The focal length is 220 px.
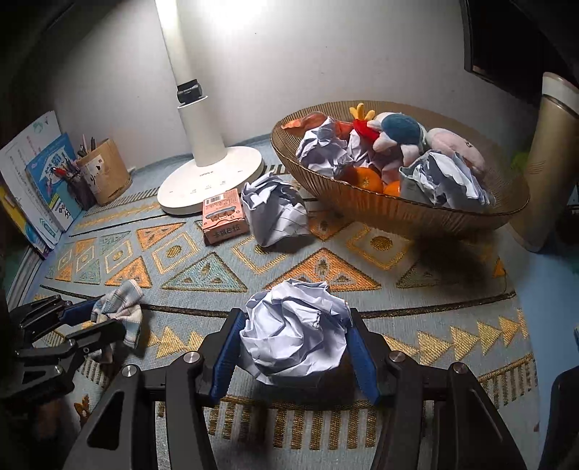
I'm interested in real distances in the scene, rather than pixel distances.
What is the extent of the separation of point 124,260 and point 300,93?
33.7 cm

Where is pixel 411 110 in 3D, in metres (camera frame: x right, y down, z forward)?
(0.177, -0.214, 0.241)

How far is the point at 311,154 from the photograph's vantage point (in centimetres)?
15.9

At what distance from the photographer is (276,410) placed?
0.359ft

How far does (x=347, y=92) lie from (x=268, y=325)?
1.112 ft

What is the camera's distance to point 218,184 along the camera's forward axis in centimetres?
24.9

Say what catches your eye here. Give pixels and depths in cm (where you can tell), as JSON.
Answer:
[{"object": "pen holder", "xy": [105, 170]}, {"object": "gold flask", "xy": [550, 174]}, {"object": "pink carton", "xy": [224, 217], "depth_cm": 19.8}, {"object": "crumpled white paper ball", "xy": [295, 336], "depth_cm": 9.1}, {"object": "ribbed amber bowl", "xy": [452, 213], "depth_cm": 9.3}]

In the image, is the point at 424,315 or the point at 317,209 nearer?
the point at 424,315

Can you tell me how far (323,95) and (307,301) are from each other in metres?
0.32

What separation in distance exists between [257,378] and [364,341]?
53 millimetres

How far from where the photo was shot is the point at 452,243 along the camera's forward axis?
0.551 feet

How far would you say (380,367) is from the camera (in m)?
0.07

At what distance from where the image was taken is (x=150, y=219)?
259 mm

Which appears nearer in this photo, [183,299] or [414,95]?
[183,299]

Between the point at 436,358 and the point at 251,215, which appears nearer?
the point at 436,358

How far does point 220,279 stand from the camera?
17.9 cm

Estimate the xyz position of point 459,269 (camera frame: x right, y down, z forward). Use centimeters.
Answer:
(14.3, 1.2, 15.1)

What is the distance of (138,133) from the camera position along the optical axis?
1.035ft
